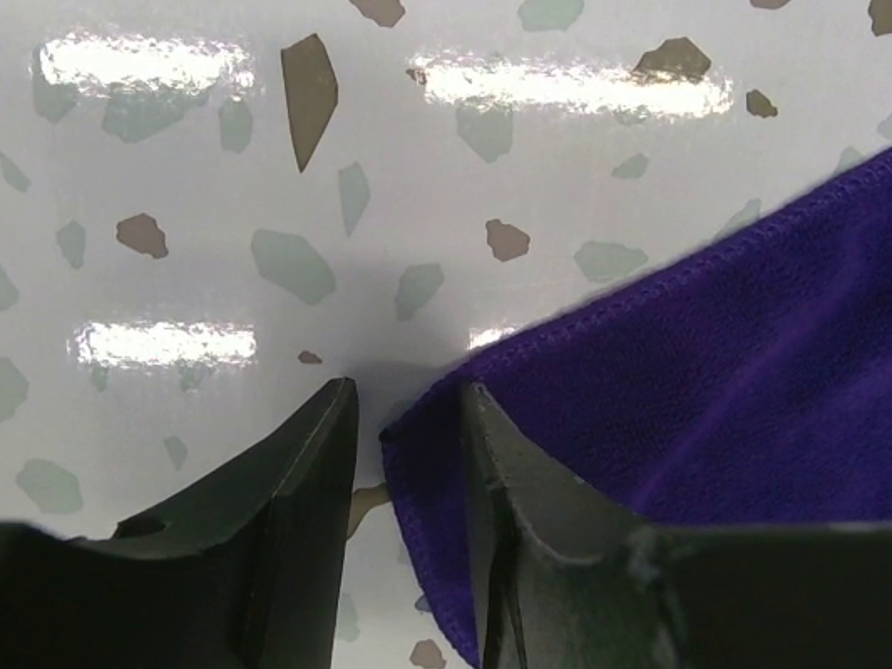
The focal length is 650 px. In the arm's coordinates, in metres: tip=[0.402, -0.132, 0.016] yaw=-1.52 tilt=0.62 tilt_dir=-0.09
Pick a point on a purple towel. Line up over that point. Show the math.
Purple towel: at (775, 380)
Spot straight below the gripper: (405, 385)
Gap right in the image ≈ 0.093 m
Gap up in the image ≈ -0.002 m
Image right, in the arm's axes = (cos(yaw), sin(yaw)) = (cos(-1.52), sin(-1.52)) = (0.051, -0.999)
Image up, in the arm's axes = (-sin(yaw), cos(yaw)) = (0.999, 0.051)
Move = gap right × image right + gap up × image up = 0.093 × (0.051, -0.999) + (-0.002) × (0.999, 0.051) = (0.003, -0.093) m
Target = tip + move = (0.402, -0.132) + (0.003, -0.093) = (0.405, -0.225) m
Distance to move = √(0.003² + (-0.093)²) = 0.093 m
Lined up already (within 0.02 m)? 0.093 ≥ 0.02, so no
